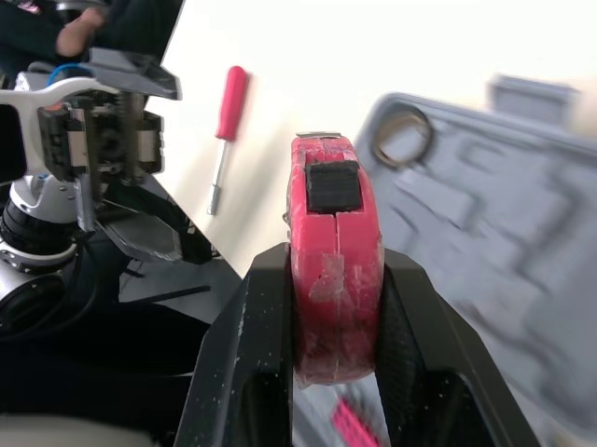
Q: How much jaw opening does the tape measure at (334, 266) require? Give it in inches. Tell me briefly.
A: The real width of the tape measure at (334, 266) is roughly 0.7 inches.
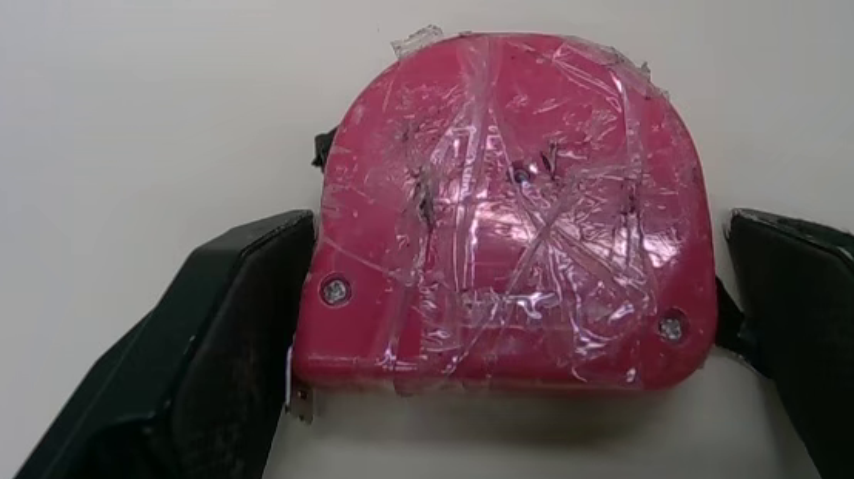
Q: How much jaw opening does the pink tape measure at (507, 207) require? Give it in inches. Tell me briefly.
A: The real width of the pink tape measure at (507, 207) is roughly 2.1 inches.
